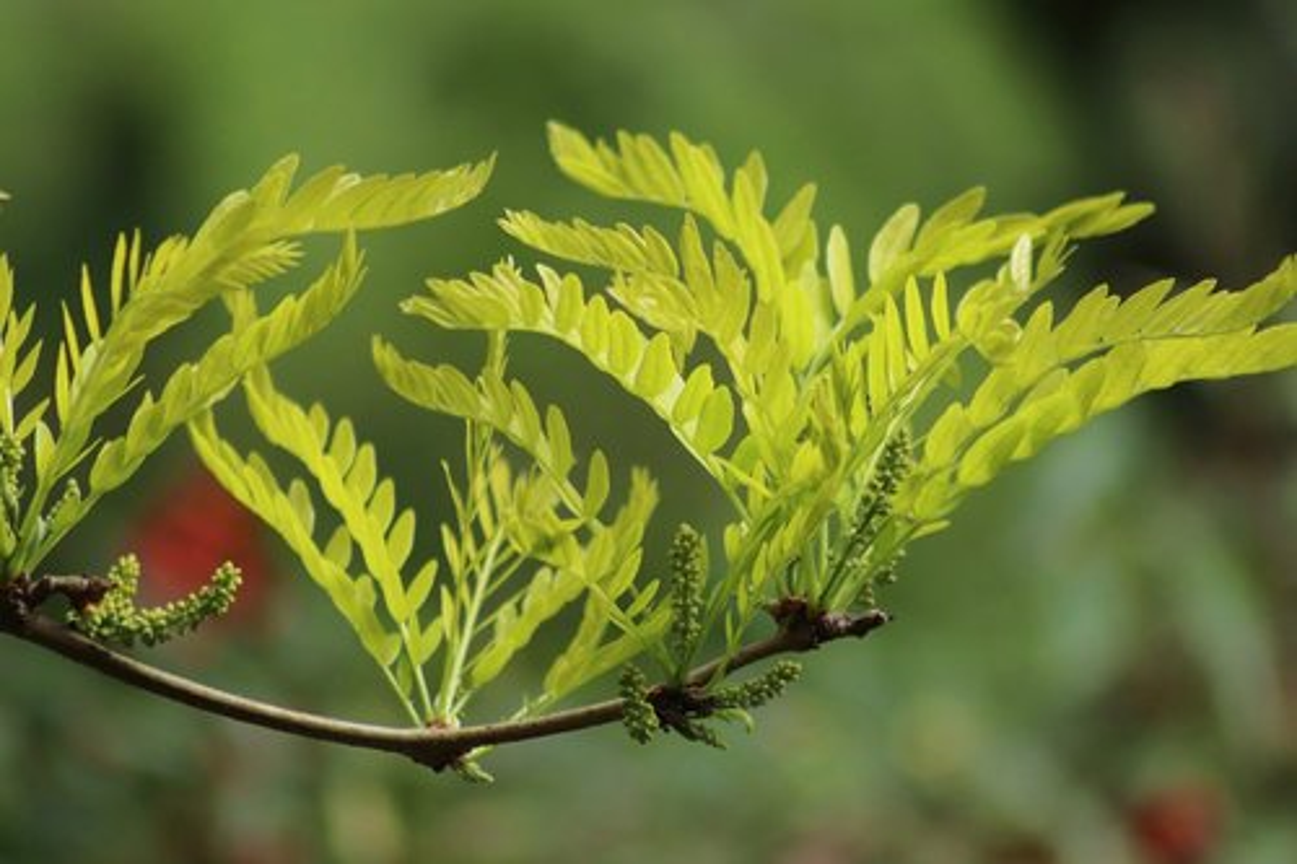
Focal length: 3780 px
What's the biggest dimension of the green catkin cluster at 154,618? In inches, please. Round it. I'd say 1 in.
